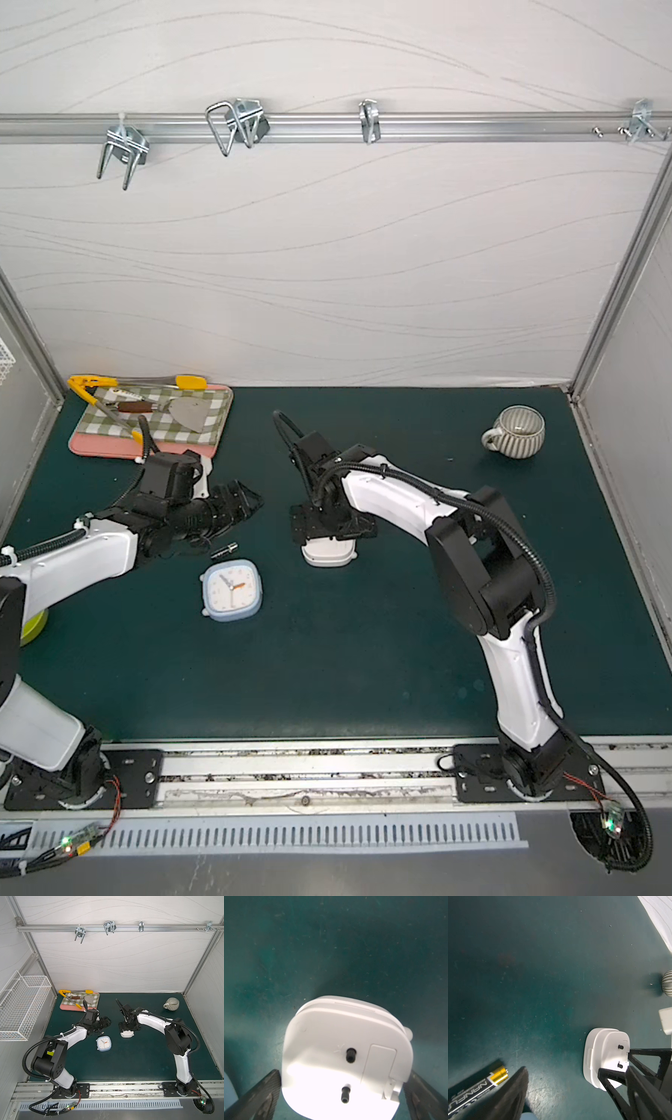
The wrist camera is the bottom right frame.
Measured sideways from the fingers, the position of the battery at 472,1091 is 9.3 centimetres to the left.
